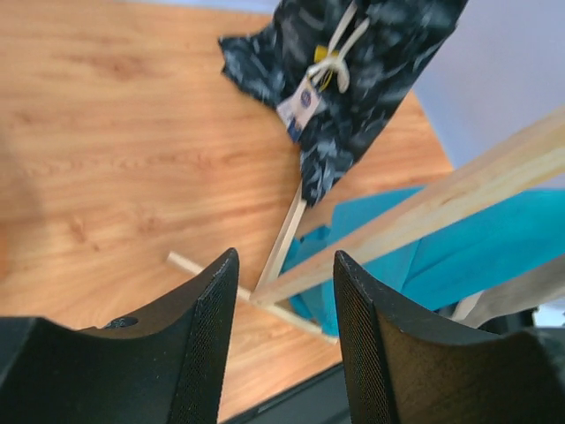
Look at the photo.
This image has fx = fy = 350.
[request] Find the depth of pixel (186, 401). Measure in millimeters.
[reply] I'd estimate 75 millimeters.
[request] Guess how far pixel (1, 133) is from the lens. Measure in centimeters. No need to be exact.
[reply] Depth: 44 centimeters.
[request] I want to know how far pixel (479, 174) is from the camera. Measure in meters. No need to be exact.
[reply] Depth: 0.16 meters.
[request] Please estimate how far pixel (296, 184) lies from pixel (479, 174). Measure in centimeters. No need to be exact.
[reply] Looks like 45 centimeters.
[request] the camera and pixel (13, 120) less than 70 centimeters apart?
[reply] Yes.
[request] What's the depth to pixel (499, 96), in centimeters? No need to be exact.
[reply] Pixel (499, 96) sits about 74 centimeters away.
